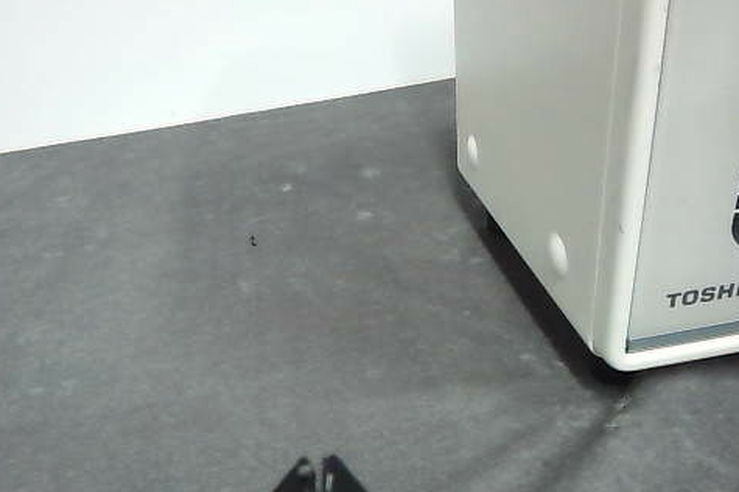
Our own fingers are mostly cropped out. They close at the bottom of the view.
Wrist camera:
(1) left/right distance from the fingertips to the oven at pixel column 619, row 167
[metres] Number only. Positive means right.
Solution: 0.097
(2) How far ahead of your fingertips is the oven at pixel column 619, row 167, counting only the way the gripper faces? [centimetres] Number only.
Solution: 12.9
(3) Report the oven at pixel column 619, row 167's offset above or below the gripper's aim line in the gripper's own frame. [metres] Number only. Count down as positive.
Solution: -0.033
